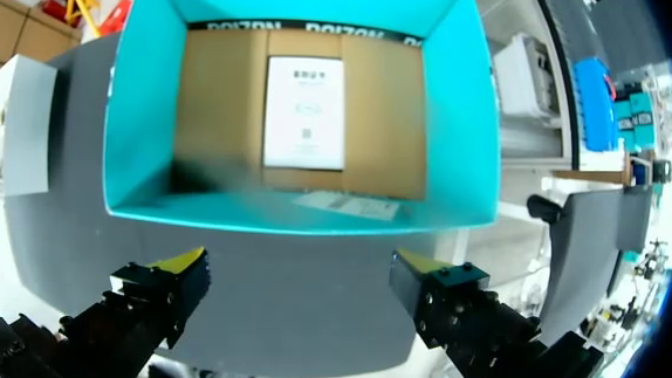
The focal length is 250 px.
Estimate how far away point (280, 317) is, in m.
0.352
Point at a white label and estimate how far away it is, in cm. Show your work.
Location: (304, 112)
Edges: (265, 112), (345, 114)
Size in the image = sqrt((345 - 265)**2 + (114 - 112)**2) = 80 px
Actual size ~ 11.4 cm
Distance from the camera = focal length * actual size / size in the image = 250 * 11.4 / 80 = 35.6 cm
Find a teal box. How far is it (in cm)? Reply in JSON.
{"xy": [127, 101], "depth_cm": 21.6}
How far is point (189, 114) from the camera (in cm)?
34.3
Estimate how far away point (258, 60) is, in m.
0.344
